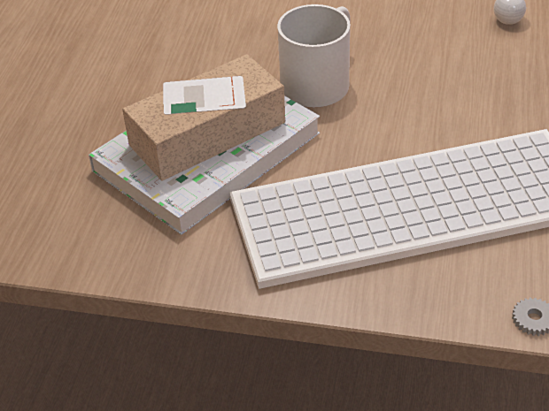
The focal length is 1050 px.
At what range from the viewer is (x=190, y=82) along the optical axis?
1127 mm

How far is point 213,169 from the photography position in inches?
43.58

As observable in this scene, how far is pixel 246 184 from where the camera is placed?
3.683ft

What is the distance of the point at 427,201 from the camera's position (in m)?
1.07

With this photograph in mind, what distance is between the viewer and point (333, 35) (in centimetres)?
122.8

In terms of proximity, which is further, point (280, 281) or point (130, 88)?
point (130, 88)

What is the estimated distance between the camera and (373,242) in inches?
40.89

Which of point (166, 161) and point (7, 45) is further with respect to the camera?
point (7, 45)

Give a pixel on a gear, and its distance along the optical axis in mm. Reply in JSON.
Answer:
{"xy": [534, 308], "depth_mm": 981}

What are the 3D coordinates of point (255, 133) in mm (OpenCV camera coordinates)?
(-21, -78, 1137)

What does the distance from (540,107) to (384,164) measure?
0.711ft

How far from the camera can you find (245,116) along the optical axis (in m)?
1.11

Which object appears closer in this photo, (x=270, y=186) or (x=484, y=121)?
(x=270, y=186)

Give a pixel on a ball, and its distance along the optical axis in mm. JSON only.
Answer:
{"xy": [509, 8], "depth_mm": 1286}

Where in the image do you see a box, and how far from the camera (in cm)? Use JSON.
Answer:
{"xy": [204, 130], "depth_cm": 108.8}

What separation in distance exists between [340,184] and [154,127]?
0.20 m

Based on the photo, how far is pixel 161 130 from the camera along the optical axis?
1.07 metres

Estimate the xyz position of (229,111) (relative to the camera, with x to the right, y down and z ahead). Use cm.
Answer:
(-4.7, -9.8, 109.4)

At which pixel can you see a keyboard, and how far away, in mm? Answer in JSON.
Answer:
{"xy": [408, 207], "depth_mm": 1068}

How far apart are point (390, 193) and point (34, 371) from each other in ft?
4.12

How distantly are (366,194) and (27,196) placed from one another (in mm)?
362
